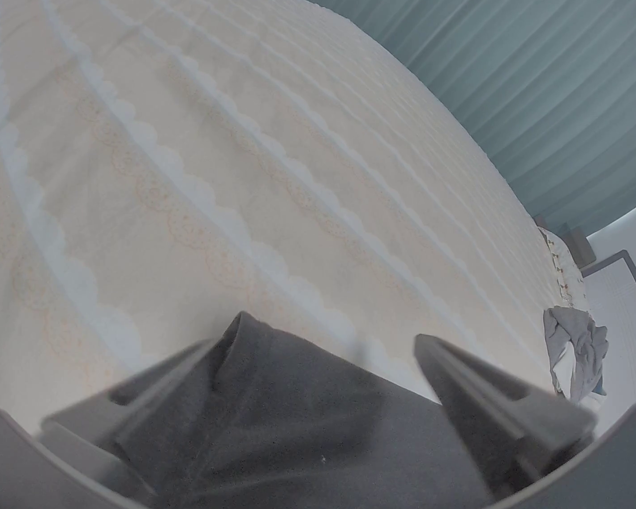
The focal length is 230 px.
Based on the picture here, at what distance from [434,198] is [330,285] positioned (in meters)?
0.227

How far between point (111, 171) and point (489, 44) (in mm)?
1586

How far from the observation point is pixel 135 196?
101 mm

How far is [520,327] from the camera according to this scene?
0.302 m

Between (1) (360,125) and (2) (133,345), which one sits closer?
(2) (133,345)

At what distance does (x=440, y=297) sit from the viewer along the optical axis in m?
0.205

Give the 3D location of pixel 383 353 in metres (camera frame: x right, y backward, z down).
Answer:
(0.042, -0.146, 0.065)

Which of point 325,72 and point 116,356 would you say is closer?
point 116,356

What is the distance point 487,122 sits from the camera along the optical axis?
1018 mm

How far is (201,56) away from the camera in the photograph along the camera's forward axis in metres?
0.164

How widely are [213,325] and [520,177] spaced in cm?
171.4

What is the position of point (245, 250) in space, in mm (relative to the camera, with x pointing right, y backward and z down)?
(-40, -126, -2)

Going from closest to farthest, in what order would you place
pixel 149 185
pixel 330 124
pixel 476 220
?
pixel 149 185, pixel 330 124, pixel 476 220

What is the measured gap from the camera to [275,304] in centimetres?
12.3

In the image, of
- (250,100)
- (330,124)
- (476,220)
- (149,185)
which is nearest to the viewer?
(149,185)

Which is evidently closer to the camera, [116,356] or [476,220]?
[116,356]

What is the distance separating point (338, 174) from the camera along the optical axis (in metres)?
0.196

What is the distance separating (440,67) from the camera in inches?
37.53

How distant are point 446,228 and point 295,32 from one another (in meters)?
0.438

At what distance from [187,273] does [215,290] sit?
0.64 inches

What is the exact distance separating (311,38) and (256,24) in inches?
5.28

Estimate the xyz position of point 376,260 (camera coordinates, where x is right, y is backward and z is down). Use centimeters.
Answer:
(4.5, -17.7, 0.5)

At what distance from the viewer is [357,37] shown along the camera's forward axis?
0.603 meters
